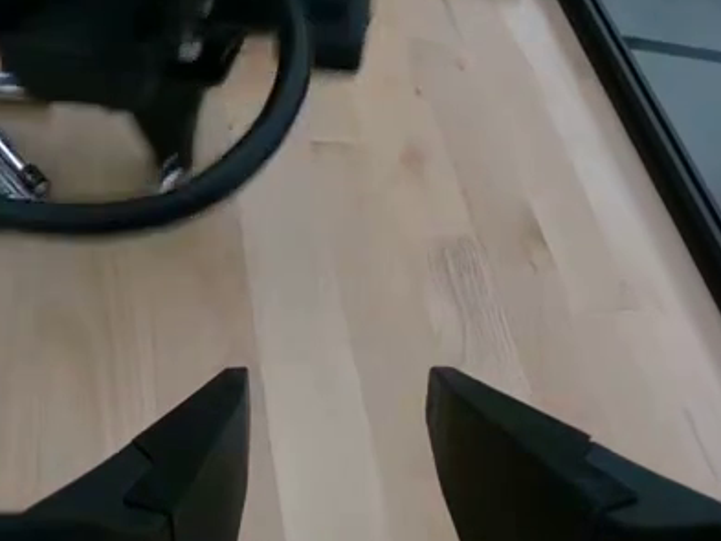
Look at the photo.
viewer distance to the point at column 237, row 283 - 28.5 centimetres
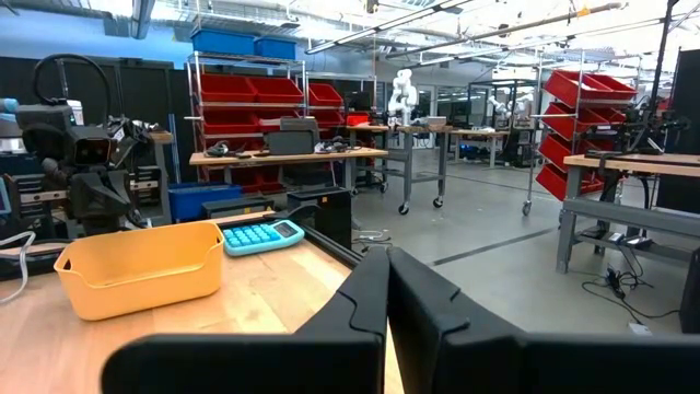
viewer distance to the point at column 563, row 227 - 264.6 centimetres
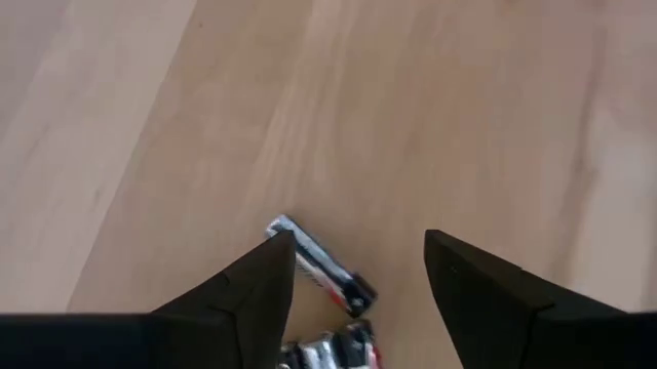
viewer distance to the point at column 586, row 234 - 15.2 centimetres
